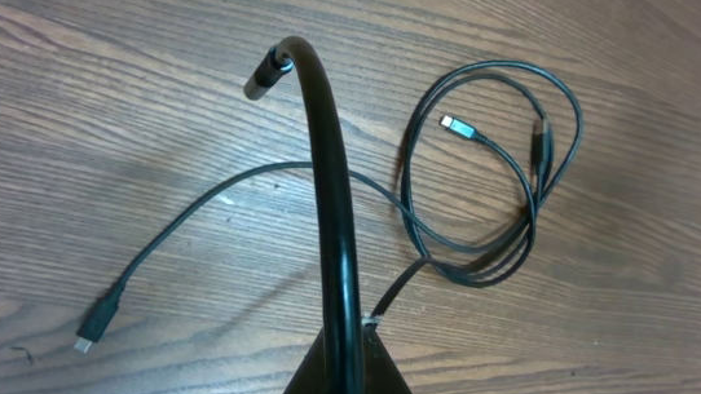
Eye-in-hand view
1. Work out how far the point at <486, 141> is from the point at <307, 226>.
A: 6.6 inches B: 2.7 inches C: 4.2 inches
A: 6.6 inches
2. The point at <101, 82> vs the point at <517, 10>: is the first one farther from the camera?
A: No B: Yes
A: No
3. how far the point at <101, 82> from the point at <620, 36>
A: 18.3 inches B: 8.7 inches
A: 18.3 inches
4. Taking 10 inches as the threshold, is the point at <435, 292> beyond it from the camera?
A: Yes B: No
A: Yes
